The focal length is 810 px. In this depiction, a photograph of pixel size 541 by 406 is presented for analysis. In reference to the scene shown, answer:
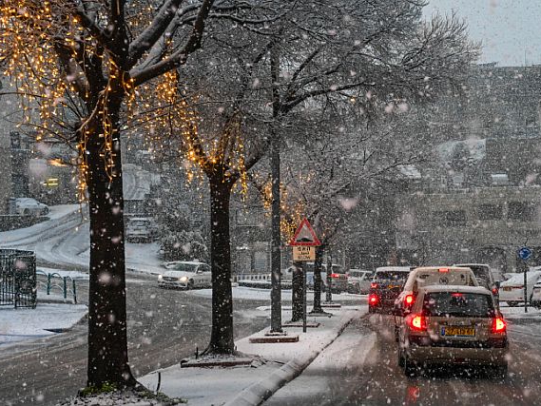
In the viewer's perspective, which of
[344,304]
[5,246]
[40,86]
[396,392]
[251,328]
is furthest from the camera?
[5,246]

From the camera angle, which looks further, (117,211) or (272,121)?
(272,121)

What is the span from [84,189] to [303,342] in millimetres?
9892

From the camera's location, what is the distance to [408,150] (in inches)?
1121

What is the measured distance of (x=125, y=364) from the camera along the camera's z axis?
938cm

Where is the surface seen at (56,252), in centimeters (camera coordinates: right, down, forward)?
(-1557, 360, 5911)

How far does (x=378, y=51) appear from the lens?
15.5m

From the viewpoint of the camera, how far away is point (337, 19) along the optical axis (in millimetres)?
12310

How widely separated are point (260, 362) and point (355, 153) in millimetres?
14613

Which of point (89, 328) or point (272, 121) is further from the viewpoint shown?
point (272, 121)

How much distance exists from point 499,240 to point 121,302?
57.7 metres

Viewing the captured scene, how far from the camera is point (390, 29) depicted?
49.4 feet

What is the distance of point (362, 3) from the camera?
13.6 metres

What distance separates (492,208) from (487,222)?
135cm

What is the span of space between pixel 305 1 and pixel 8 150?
5576 centimetres

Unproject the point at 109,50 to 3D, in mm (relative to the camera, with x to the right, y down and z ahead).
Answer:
(-1843, -1745, 9310)

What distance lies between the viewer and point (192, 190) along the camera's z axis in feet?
169

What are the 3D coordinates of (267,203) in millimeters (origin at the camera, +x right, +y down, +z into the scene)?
(-69, 0, 19721)

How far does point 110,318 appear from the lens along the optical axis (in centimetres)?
931

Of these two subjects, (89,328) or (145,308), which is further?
(145,308)

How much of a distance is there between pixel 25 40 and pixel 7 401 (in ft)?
18.1

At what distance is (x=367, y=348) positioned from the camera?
724 inches

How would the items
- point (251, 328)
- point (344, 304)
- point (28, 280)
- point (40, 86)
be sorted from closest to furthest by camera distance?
point (40, 86) < point (251, 328) < point (28, 280) < point (344, 304)
